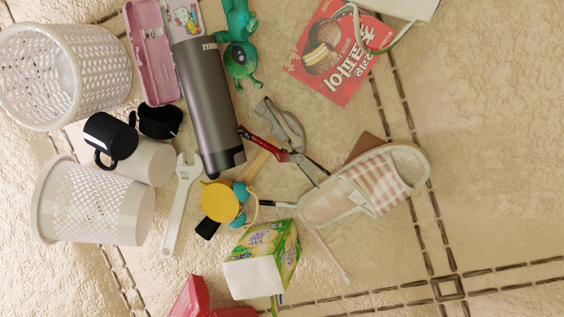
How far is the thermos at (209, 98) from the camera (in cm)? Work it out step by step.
Edges: (192, 38), (226, 170)
Physical size across the view ~ 25.2 cm
Apparent size = sqrt((226 - 192)**2 + (170 - 38)**2) = 136 px
Focal length ~ 450 px
Depth = focal length * physical size / apparent size = 450 * 25.2 / 136 = 83.4 cm
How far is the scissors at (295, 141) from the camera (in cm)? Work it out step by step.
Edges: (237, 130), (319, 186)
Physical size across the view ~ 18.4 cm
Apparent size = sqrt((319 - 237)**2 + (186 - 130)**2) = 99 px
Depth = focal length * physical size / apparent size = 450 * 18.4 / 99 = 83.6 cm
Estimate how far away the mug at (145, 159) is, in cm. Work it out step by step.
Edges: (119, 161), (169, 179)
Physical size across the view ~ 11.0 cm
Apparent size = sqrt((169 - 119)**2 + (179 - 161)**2) = 53 px
Depth = focal length * physical size / apparent size = 450 * 11.0 / 53 = 93.4 cm
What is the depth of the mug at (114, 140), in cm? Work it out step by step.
Edges: (106, 112), (106, 170)
Physical size across the view ~ 11.2 cm
Apparent size = 170 - 112 = 58 px
Depth = focal length * physical size / apparent size = 450 * 11.2 / 58 = 86.9 cm
